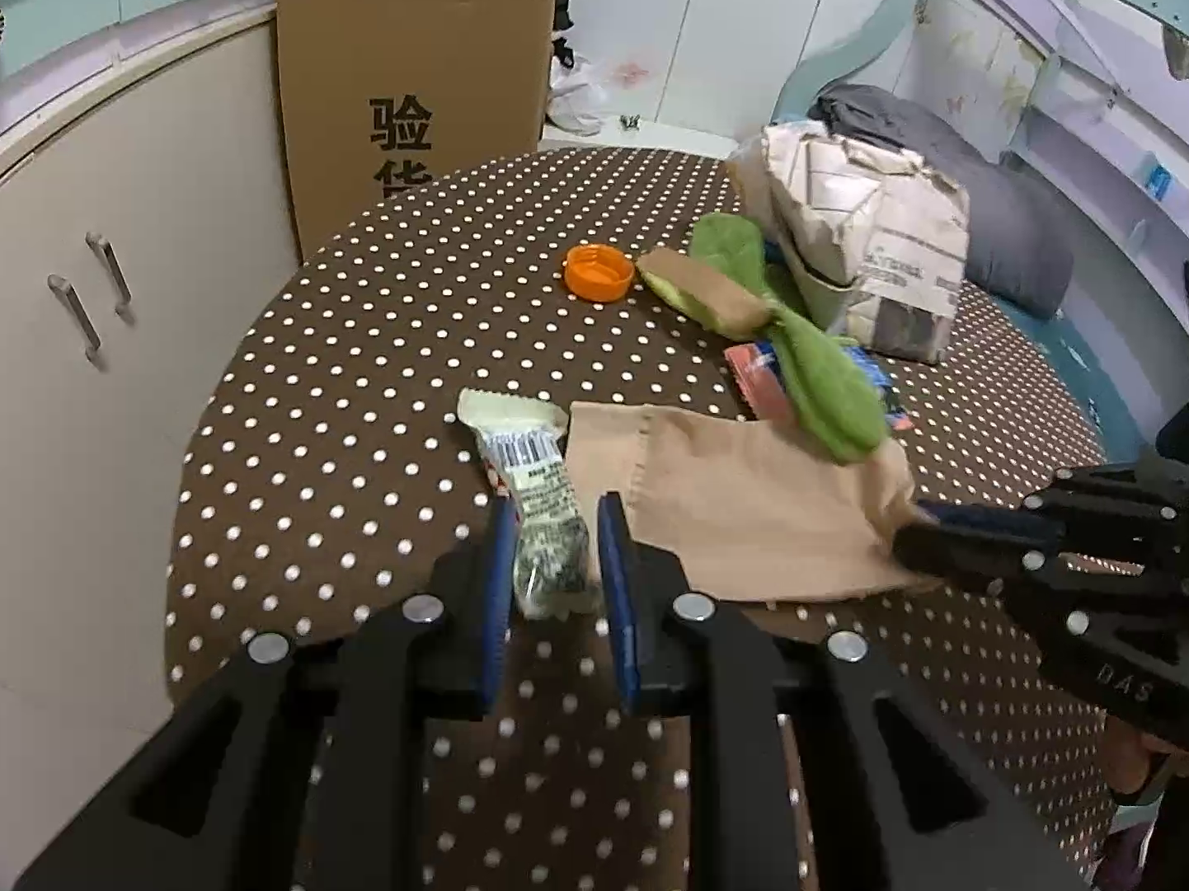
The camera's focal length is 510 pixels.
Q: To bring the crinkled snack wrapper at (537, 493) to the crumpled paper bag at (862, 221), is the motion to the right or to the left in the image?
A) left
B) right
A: B) right
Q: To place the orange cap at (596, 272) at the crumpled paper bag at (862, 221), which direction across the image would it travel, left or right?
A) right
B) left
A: A) right
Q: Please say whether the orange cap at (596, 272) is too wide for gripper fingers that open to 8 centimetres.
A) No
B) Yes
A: A) No
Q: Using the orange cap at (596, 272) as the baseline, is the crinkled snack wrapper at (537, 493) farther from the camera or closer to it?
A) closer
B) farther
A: A) closer
